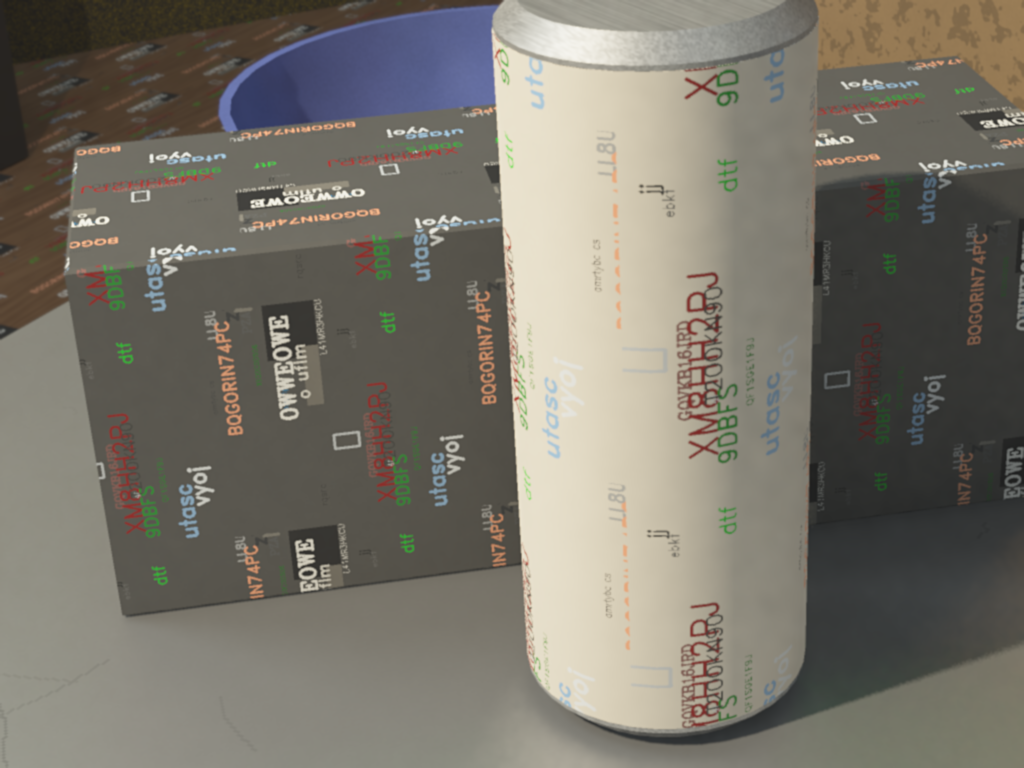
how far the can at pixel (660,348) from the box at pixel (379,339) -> approximately 0.083m
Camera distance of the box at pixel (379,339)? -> approximately 0.391m
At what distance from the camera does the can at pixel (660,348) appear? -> approximately 0.326m
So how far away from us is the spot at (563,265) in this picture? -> approximately 0.325m
